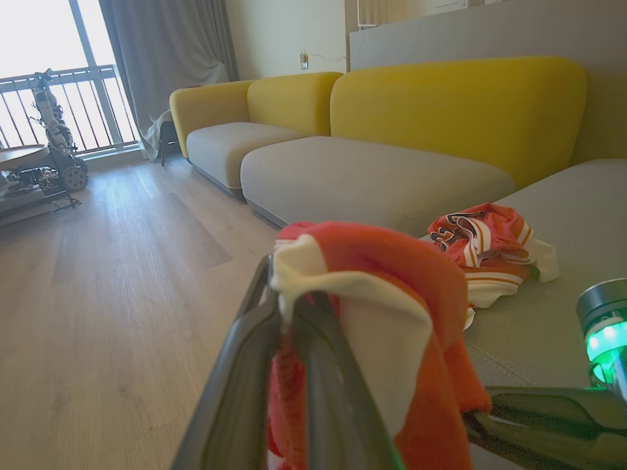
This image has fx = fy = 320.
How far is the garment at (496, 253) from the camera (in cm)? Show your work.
Physical size: about 13.7 cm
Endpoints: (478, 205), (511, 294)
Size in pixels = sqrt((511 - 478)^2 + (294 - 205)^2) = 95 px
Depth = focal length * physical size / size in pixels = 320 * 13.7 / 95 = 46.1 cm
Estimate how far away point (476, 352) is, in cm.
41.5
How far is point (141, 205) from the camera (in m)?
2.189
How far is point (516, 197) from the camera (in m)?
0.753
